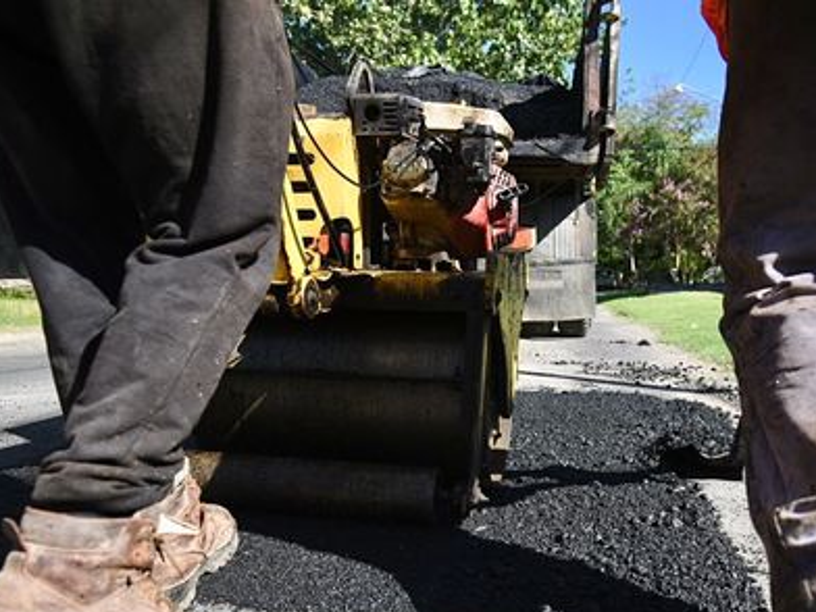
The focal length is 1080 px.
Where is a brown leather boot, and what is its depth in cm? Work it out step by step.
Location: (188, 540)
Edges: (182, 606), (186, 465)
Size in the image = √((186 − 182)² + (606 − 465)²) = 141 px
Real size ≈ 20.3 cm
Distance = focal length × real size ÷ size in the image = 1080 × 20.3 ÷ 141 = 155.5 cm
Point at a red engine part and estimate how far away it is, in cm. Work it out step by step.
Location: (490, 217)
Edges: (465, 252), (515, 177)
Size in the image = √((515 − 465)² + (252 − 177)²) = 90 px
Real size ≈ 20.8 cm
Distance = focal length × real size ÷ size in the image = 1080 × 20.8 ÷ 90 = 249.6 cm
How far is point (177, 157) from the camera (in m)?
1.39
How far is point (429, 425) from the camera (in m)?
1.99
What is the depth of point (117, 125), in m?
1.38
